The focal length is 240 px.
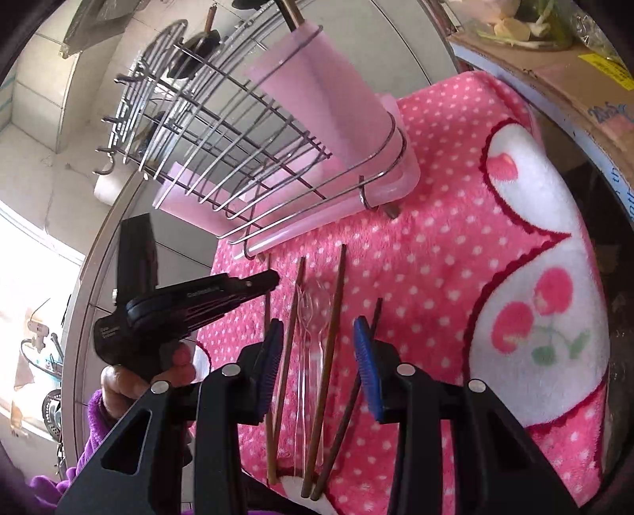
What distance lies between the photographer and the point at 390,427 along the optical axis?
0.141 metres

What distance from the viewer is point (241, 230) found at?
30.7 centimetres

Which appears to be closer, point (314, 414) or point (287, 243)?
point (314, 414)

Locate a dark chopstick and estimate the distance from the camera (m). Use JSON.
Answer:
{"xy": [378, 311], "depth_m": 0.187}

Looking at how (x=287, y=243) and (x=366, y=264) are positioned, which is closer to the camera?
(x=366, y=264)

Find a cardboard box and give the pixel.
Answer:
(555,79)

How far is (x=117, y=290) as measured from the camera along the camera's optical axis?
0.135 metres

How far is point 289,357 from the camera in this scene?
23.1 cm

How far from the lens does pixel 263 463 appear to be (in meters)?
0.188

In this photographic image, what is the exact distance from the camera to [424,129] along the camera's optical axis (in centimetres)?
22.1

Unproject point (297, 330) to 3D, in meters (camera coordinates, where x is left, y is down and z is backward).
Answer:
(0.021, 0.069, -0.239)

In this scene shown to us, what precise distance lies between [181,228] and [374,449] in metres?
1.135

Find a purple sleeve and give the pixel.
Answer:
(96, 426)

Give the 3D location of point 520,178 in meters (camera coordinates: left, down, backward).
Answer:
(-0.161, -0.066, -0.136)

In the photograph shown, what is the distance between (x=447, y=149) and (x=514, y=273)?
0.450 feet

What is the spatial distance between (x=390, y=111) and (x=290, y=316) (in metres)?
0.246

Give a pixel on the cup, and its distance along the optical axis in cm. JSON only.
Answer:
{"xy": [317, 79], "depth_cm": 11.8}

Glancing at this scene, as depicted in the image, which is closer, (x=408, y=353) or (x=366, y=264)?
(x=408, y=353)

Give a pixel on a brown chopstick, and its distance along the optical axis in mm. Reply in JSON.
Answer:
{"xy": [335, 309], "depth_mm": 211}

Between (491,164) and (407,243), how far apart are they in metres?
0.107

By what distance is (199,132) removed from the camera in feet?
2.756

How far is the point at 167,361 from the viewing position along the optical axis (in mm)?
152
